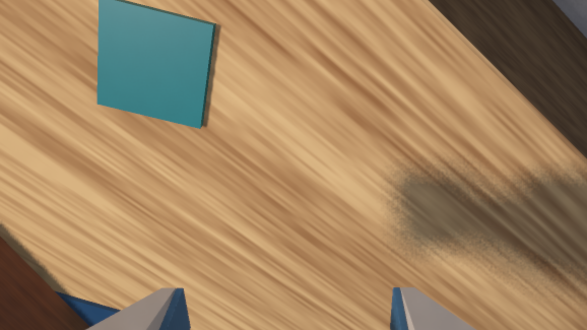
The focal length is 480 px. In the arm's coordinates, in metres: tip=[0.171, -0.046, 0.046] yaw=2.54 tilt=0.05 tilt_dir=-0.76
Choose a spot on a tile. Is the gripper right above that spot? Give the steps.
Tile: pixel (153, 61)
Where the gripper would land: (319, 125)
Error right in the image: about -0.073 m
Error up in the image: about 0.031 m
Image right, in the arm's axes = (cos(yaw), sin(yaw)) = (cos(2.54), sin(2.54)) = (-0.824, 0.566)
Image up, in the arm's axes = (-sin(yaw), cos(yaw)) = (-0.566, -0.824)
Move = error right * image right + error up * image up = -0.073 * (-0.824, 0.566) + 0.031 * (-0.566, -0.824) = (0.043, -0.067) m
Target = tip + move = (0.171, -0.046) + (0.043, -0.067) = (0.214, -0.113) m
Distance to move = sqrt(0.043^2 + (-0.067)^2) = 0.080 m
Lined up (within 0.02 m)? 0.080 >= 0.02, so no
